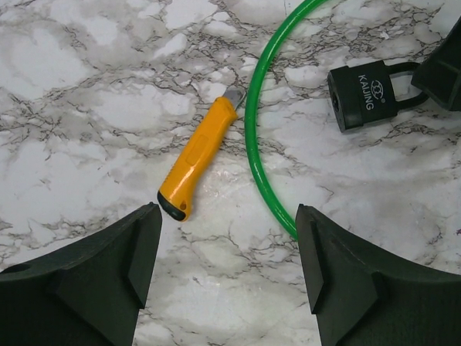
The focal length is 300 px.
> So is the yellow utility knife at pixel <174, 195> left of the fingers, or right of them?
left
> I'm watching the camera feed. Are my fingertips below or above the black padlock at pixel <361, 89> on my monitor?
below
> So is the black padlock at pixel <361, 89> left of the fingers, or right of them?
right
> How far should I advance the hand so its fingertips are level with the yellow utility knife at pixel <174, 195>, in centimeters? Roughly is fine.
9 centimeters
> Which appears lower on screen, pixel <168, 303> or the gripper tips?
pixel <168, 303>
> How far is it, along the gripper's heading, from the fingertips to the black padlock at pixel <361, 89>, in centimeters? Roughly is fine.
14 centimeters
